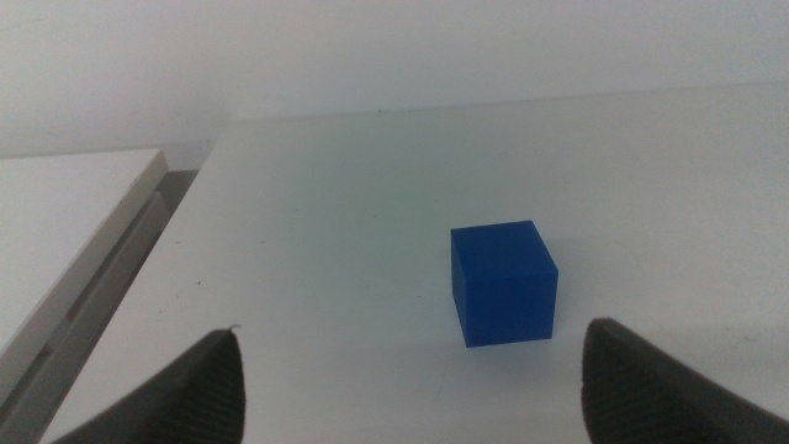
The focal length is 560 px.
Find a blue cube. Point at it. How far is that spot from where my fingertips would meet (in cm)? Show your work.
Where the fingertips would meet: at (412, 367), depth ≈ 11.9 cm
Blue cube: at (506, 271), depth ≈ 29.2 cm
Ahead = object depth - fingertip depth = 29.2 - 11.9 = 17.3 cm
Right of the fingertips ≈ 5.5 cm
Down from the fingertips ≈ -0.5 cm
Distance = √(ahead² + right² + down²) = √(17.3² + 5.5² + (-0.5)²) = 18.2 cm
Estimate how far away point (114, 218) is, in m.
0.471
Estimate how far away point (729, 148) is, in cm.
48.6
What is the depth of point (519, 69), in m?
0.591
